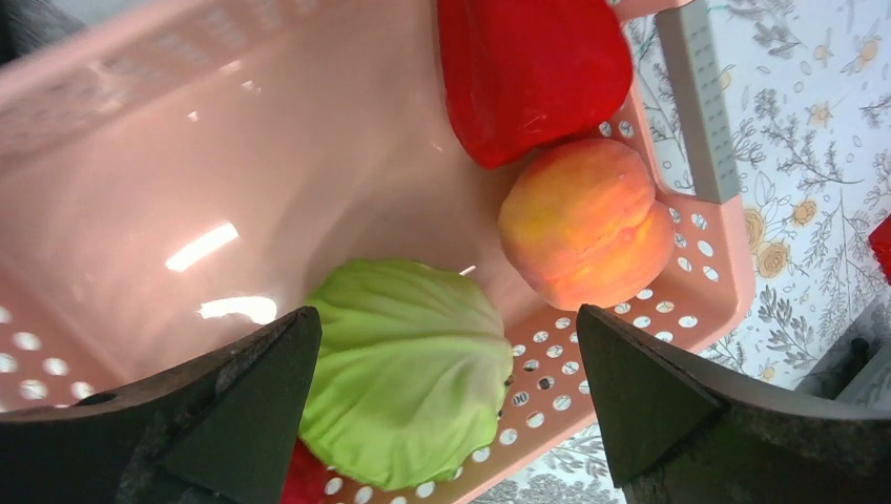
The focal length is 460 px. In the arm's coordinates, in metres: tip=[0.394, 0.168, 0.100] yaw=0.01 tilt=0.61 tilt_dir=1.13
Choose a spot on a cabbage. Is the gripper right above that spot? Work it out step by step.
Cabbage: pixel (416, 361)
Spot straight below the gripper: (415, 264)
Error right in the picture ≈ -0.007 m
Error up in the picture ≈ -0.026 m
Picture right, in the arm's axes = (cos(yaw), sin(yaw)) = (cos(0.01), sin(0.01)) = (1.000, 0.010)
Picture up, in the arm's axes = (-sin(yaw), cos(yaw)) = (-0.010, 1.000)
Move = error right × picture right + error up × picture up = -0.007 × (1.000, 0.010) + (-0.026) × (-0.010, 1.000) = (-0.007, -0.026) m
Target = tip + move = (0.394, 0.168) + (-0.007, -0.026) = (0.387, 0.142) m
Distance to move = √((-0.007)² + (-0.026)²) = 0.027 m
Lined up (within 0.02 m)? 0.027 ≥ 0.02, so no
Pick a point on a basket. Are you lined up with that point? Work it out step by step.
Basket: pixel (233, 154)
Spot straight below the gripper: (415, 264)
Error right in the picture ≈ -0.071 m
Error up in the picture ≈ 0.044 m
Picture right, in the arm's axes = (cos(yaw), sin(yaw)) = (cos(0.01), sin(0.01)) = (1.000, 0.010)
Picture up, in the arm's axes = (-sin(yaw), cos(yaw)) = (-0.010, 1.000)
Move = error right × picture right + error up × picture up = -0.071 × (1.000, 0.010) + 0.044 × (-0.010, 1.000) = (-0.071, 0.043) m
Target = tip + move = (0.394, 0.168) + (-0.071, 0.043) = (0.323, 0.211) m
Distance to move = √((-0.071)² + 0.043²) = 0.083 m
Lined up (within 0.02 m)? 0.083 ≥ 0.02, so no
